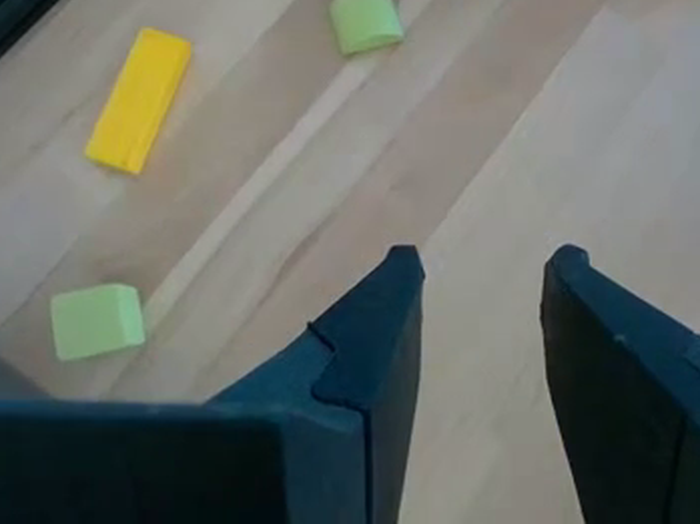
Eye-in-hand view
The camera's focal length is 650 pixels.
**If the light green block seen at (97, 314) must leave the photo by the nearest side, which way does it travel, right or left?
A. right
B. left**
B.

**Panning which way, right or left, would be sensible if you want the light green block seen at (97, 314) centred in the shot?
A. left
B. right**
A.

